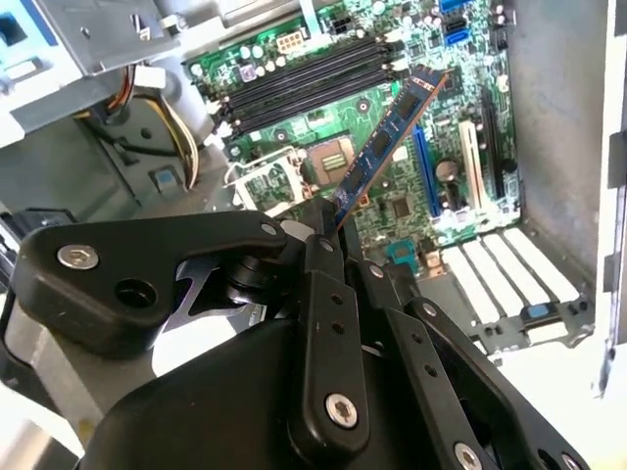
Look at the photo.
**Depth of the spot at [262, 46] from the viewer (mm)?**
The depth is 302 mm.

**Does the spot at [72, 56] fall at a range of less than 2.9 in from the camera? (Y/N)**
N

